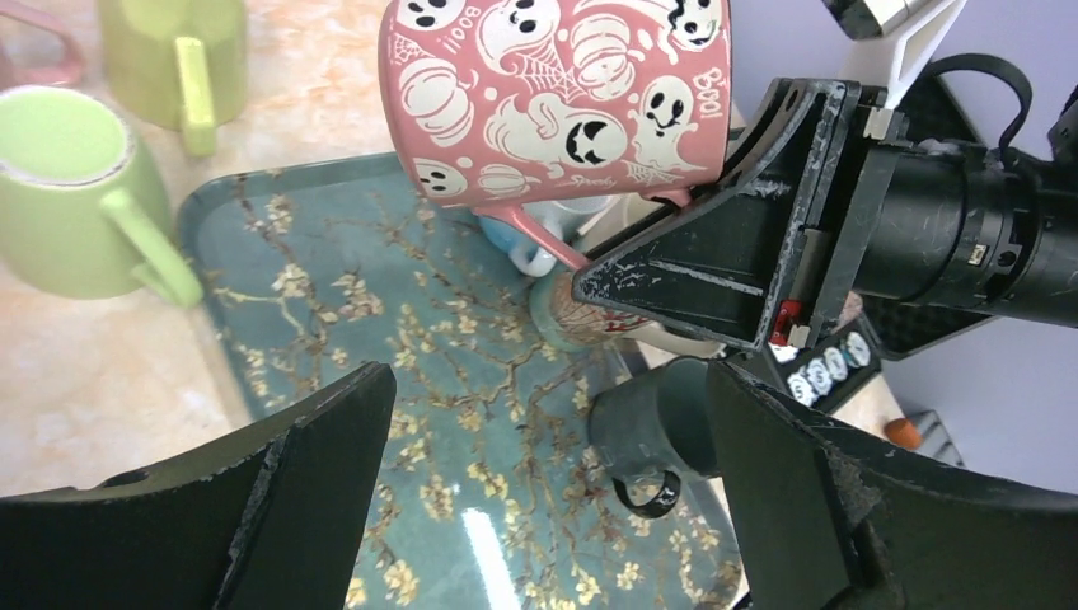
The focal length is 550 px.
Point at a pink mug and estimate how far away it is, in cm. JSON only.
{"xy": [556, 98], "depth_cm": 18.0}
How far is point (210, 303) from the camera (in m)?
0.34
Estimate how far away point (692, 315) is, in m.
0.23
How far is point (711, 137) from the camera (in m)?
0.18
